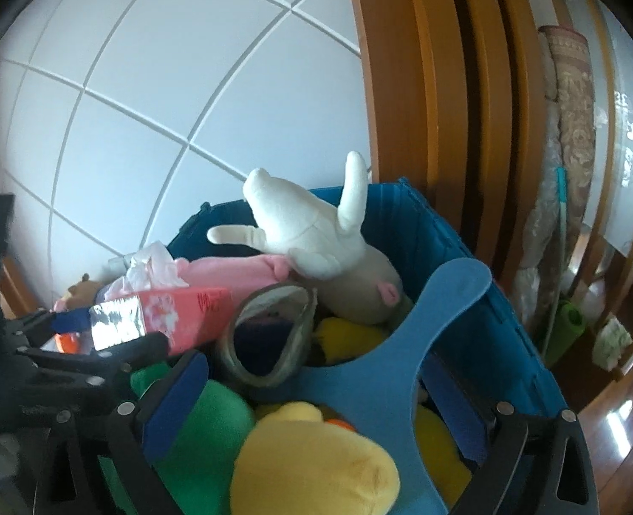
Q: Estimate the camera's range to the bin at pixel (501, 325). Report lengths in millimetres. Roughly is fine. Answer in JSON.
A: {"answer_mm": 166}
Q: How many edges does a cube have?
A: A cube has 12 edges.
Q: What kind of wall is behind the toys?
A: A white tiled wall
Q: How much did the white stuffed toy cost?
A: I can't tell its price from the photo.
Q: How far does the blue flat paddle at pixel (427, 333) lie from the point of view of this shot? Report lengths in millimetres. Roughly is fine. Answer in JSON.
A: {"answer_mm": 175}
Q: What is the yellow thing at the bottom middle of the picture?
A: A yellow plush toy
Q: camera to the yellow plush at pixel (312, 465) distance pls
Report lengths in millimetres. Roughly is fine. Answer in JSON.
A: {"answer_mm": 86}
